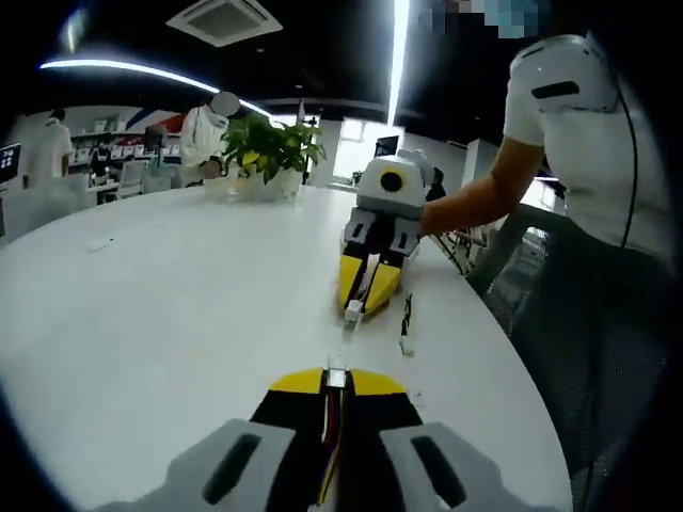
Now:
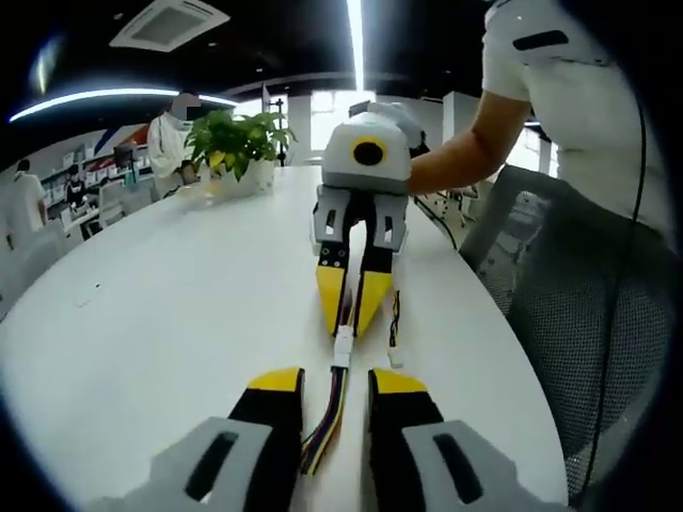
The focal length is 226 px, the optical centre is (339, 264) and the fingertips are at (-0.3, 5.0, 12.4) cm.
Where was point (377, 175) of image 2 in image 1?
[398, 200]
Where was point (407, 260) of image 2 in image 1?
[417, 273]
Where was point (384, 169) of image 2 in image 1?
[404, 195]
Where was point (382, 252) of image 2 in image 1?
[396, 255]
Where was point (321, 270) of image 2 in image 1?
[344, 258]
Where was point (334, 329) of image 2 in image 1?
[346, 302]
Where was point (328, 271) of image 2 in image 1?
[349, 260]
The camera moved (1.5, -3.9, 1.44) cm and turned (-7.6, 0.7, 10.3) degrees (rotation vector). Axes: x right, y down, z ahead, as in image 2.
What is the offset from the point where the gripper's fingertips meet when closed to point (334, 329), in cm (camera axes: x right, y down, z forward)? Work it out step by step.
Match in image 1: (346, 302)
Lens distortion: small
With the camera's turn undone = (346, 302) rotated by (7.6, -0.7, -10.3) degrees = (347, 270)
Disparity in y = 270 - 329 = -59 px
Pixels from centre = 270 - 264 = 6 px
Depth = (focal length * move down - pixels from centre * move ahead) / disparity = (226 * (-3.9) - 6 * 1.44) / (-59) = (-881.4 - 8.64) / (-59) = -890.04 / (-59) = 15.1 cm
Right of the camera = (x - centre x) * depth / focal length = (334 - 339) * 15.1 / 226 = -0.3 cm
Down from the camera = (y - centre y) * depth / focal length = (329 - 264) * 15.1 / 226 = 4.3 cm
Offset = (right, down, depth) - fingertips = (-0.3, 4.3, 15.1) - (-0.3, 5.0, 12.4) = (0.0, -0.7, 2.7) cm
Between the fingers? no
